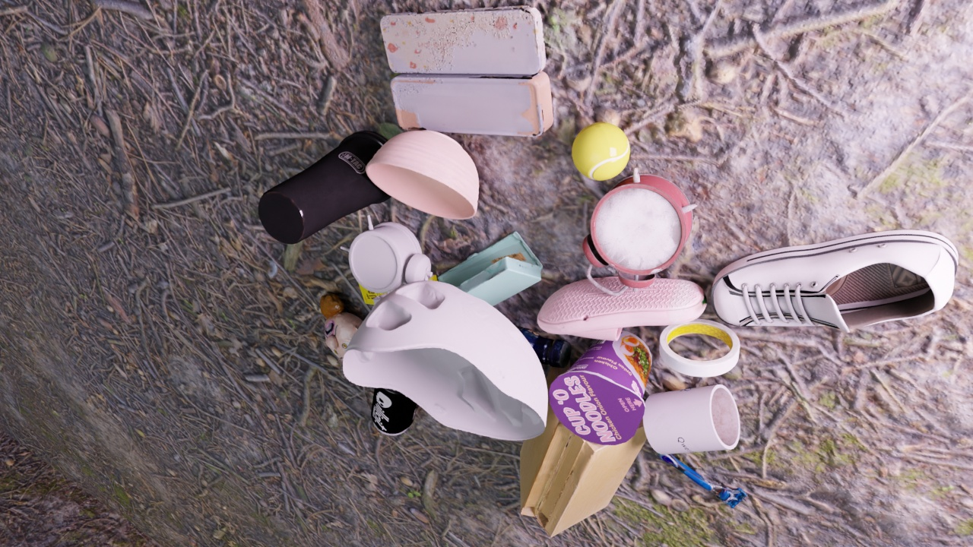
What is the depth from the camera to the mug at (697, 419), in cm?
94.2
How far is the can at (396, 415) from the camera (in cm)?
123.8
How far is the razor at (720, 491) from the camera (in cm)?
102.9
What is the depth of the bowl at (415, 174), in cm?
90.8
